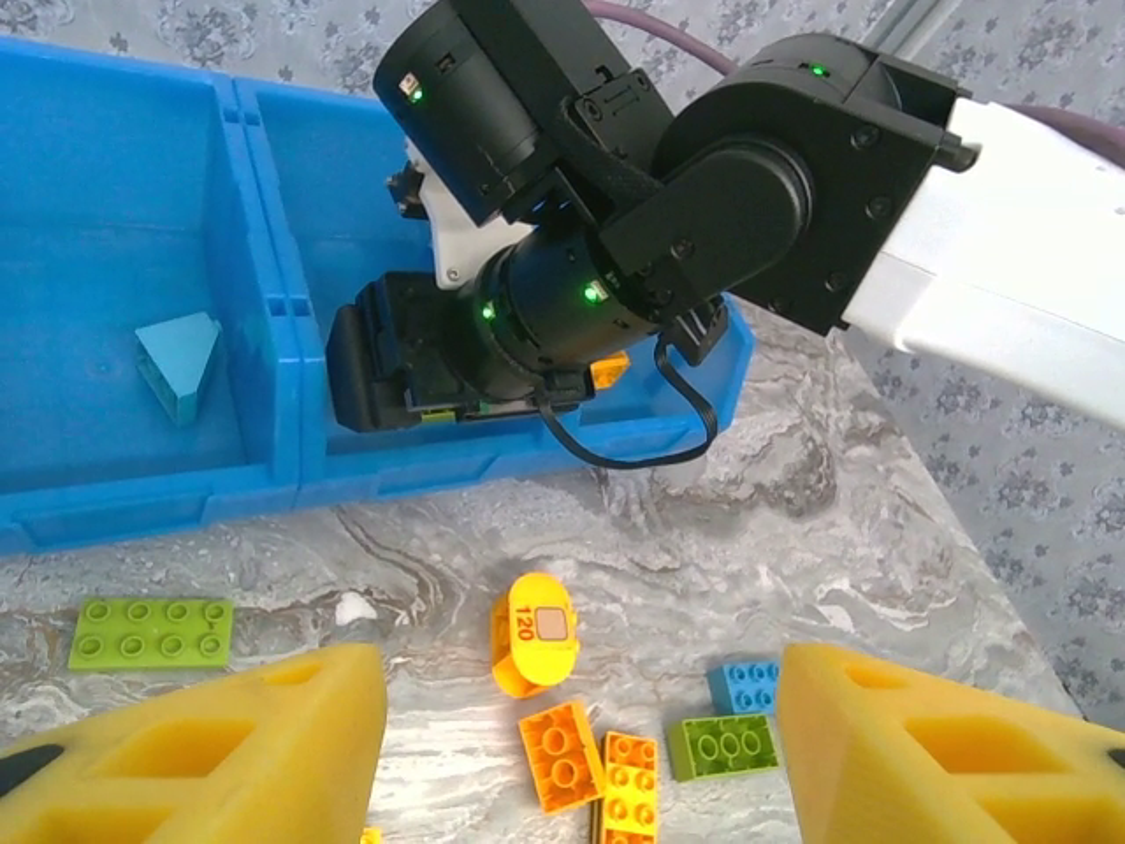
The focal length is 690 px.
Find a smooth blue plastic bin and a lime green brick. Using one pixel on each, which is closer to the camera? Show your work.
Smooth blue plastic bin: pixel (130, 210), depth ~ 42.1 cm
Lime green brick: pixel (127, 633), depth ~ 31.4 cm
Compare the depths: 31.4 < 42.1
Closer: lime green brick
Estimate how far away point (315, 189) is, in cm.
45.9
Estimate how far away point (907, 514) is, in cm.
64.0
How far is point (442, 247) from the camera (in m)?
0.307
